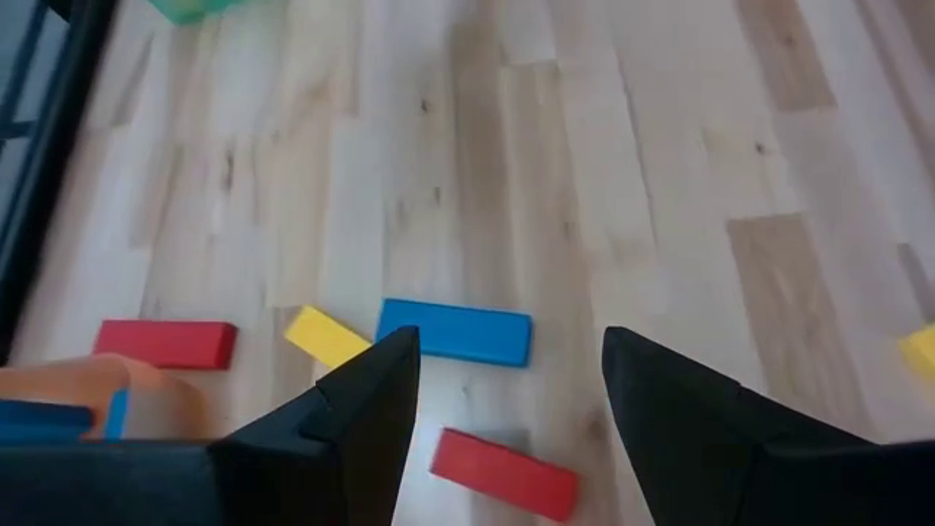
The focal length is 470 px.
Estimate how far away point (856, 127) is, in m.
0.301
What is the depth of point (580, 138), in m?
0.327
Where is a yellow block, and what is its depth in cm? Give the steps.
Pixel: (326, 335)
Edges: (312, 358), (338, 321)
Apparent span = √((338 - 312)² + (358 - 321)²) = 45 px
Actual span ≈ 2.7 cm
Depth = focal length × actual span / apparent span = 470 × 2.7 / 45 = 28.2 cm
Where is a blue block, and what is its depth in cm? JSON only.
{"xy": [453, 333], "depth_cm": 27.7}
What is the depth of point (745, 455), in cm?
6.0
